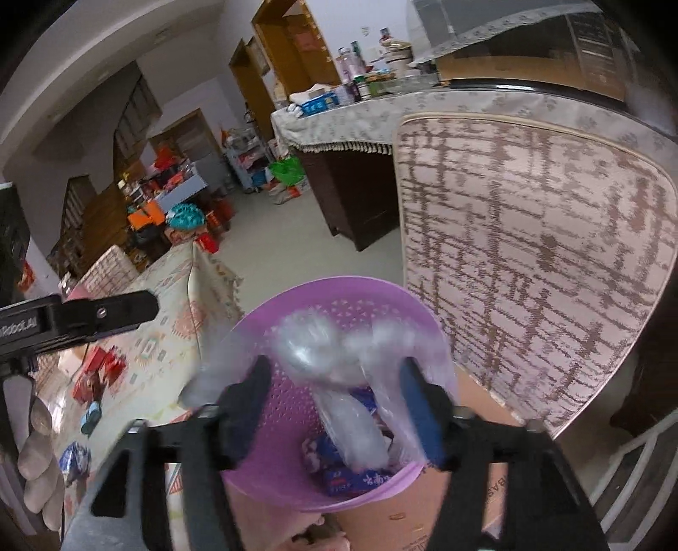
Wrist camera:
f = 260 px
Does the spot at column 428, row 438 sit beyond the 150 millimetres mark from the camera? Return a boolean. False
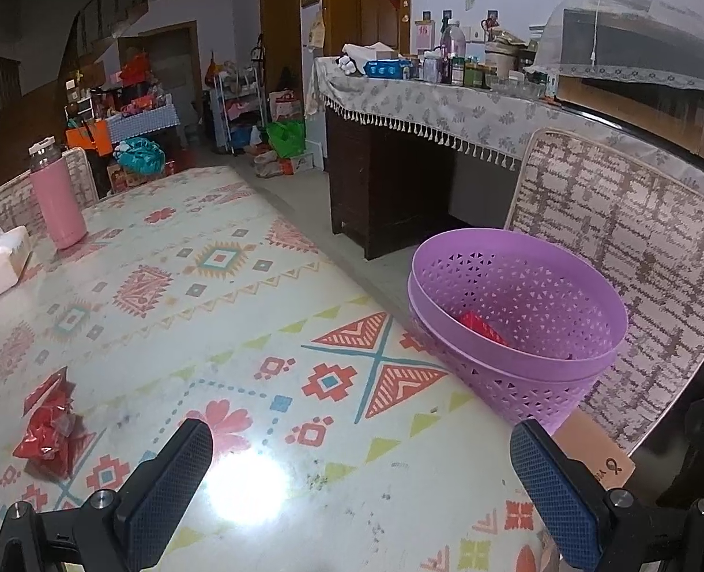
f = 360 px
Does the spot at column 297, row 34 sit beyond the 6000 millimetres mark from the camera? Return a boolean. False
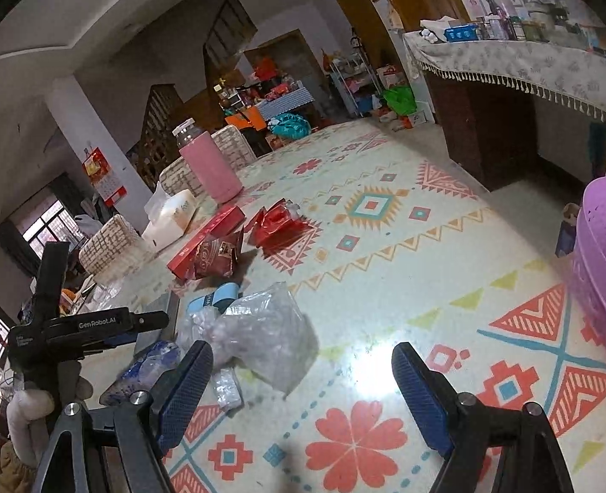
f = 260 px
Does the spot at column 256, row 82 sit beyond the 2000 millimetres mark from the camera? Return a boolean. True
